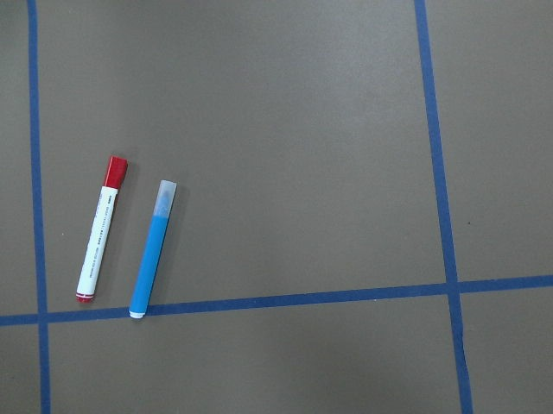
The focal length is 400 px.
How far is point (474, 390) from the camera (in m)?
0.350
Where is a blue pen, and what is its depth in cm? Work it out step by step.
Location: (166, 194)
Opposite edges: (135, 317), (169, 181)
Span in pixels = sqrt((169 - 135)^2 + (317 - 181)^2) = 140 px
True span ≈ 13.2 cm
Depth = focal length * true span / span in pixels = 400 * 13.2 / 140 = 37.7 cm
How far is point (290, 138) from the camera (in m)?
0.386
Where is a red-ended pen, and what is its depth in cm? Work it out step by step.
Location: (116, 172)
Opposite edges: (82, 301), (119, 158)
Span in pixels = sqrt((119 - 82)^2 + (301 - 158)^2) = 148 px
True span ≈ 14.1 cm
Depth = focal length * true span / span in pixels = 400 * 14.1 / 148 = 38.1 cm
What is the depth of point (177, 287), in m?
0.385
